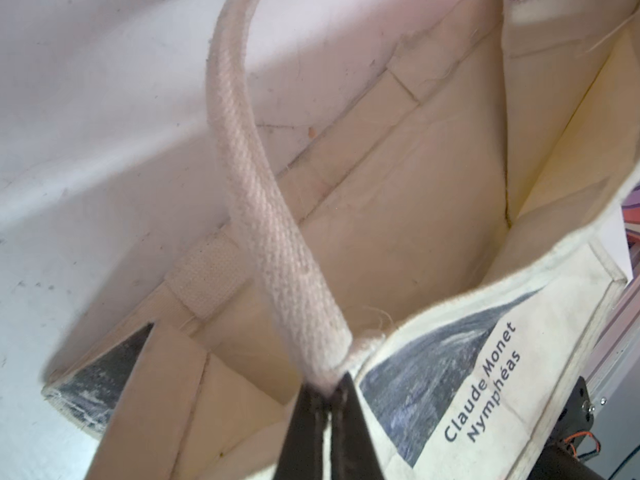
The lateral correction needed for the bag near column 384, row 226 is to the right.
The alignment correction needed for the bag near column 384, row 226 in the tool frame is 0.042 meters to the right and 0.036 meters down.
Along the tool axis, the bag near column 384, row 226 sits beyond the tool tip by 0.138 meters.
